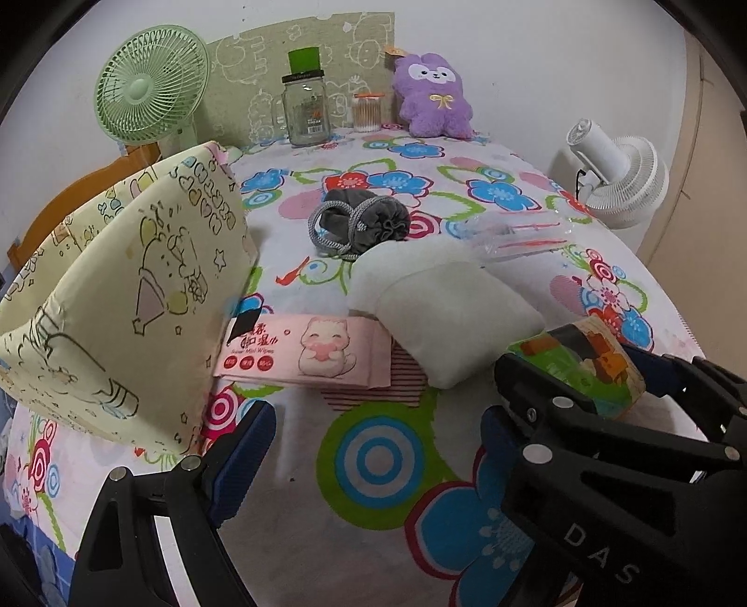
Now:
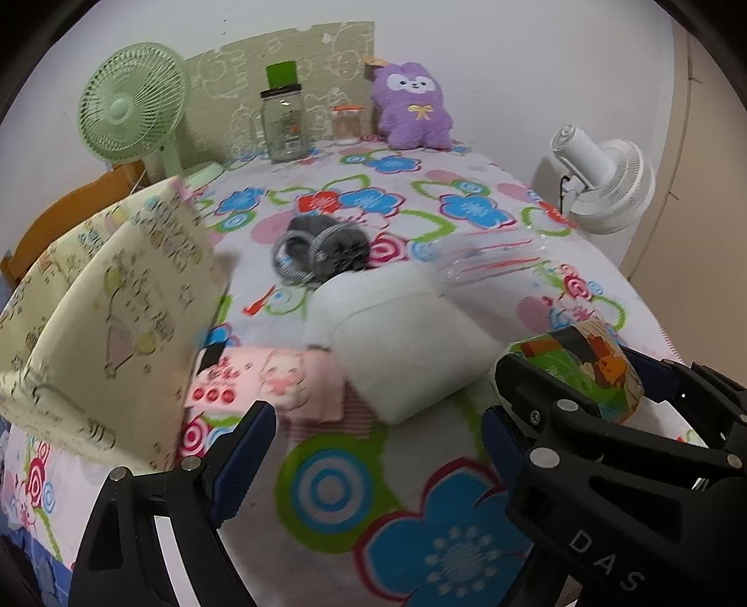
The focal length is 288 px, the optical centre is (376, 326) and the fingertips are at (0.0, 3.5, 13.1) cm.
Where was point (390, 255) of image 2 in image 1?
[425, 231]
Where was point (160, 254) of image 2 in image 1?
[197, 212]
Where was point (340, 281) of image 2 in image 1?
[383, 248]
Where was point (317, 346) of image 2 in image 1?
[360, 312]
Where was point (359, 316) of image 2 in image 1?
[406, 282]
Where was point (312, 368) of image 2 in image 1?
[356, 334]
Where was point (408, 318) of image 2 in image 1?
[456, 285]
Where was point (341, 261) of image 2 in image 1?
[381, 231]
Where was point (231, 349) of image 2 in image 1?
[267, 316]
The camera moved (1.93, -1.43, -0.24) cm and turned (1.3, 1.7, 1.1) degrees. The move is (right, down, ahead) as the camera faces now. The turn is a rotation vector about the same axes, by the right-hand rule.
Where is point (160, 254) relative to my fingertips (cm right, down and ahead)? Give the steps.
Match in image 1: (197, 212)
Lens distortion: too large to triangulate
Estimated depth: about 11.7 cm
Right of the camera: about -11.4 cm
Down from the camera: about -3.8 cm
From the fingertips = (right, down, depth) - fingertips = (-11.4, -3.8, 11.7) - (0.0, 3.5, 13.1) = (-11.4, -7.3, -1.4) cm
Is that point where the fingertips would close? no
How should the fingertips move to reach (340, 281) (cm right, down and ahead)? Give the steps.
Match in image 1: (383, 248)
Lens distortion: small
Corrected for the turn = (383, 248) rotated by (-1.3, -1.7, -1.1) degrees = (373, 255)
Shift in x = 373 - 340 = 33 px
Pixels from centre = 373 - 376 = -3 px
Depth = (focal length * move right - pixels from centre * move ahead) / shift = (288 * 1.93 - (-3) * (-0.24)) / 33 = (555.84 - 0.72) / 33 = 555.12 / 33 = 16.8 cm
Right of the camera = (x - centre x) * depth / focal length = (340 - 376) * 16.8 / 288 = -2.1 cm
Down from the camera = (y - centre y) * depth / focal length = (281 - 326) * 16.8 / 288 = -2.6 cm
From the fingertips = (right, down, depth) - fingertips = (-2.1, -2.6, 16.8) - (0.0, 3.5, 13.1) = (-2.1, -6.1, 3.7) cm
Is that point where the fingertips would close? no
